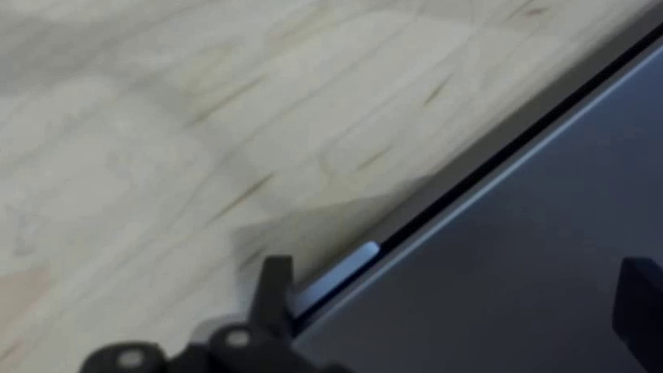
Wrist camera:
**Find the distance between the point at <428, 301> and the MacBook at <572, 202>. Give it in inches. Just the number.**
2.6

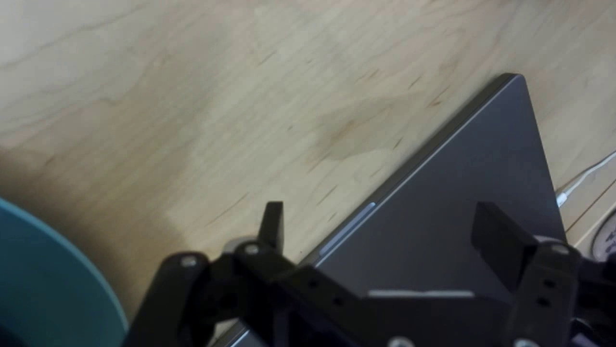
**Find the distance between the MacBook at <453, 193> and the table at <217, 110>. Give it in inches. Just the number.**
8.0

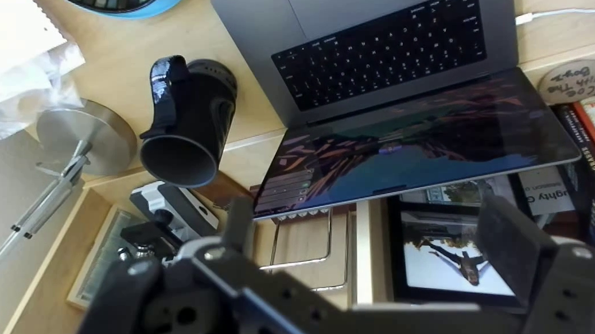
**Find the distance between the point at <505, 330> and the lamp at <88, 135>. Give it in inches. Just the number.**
29.2

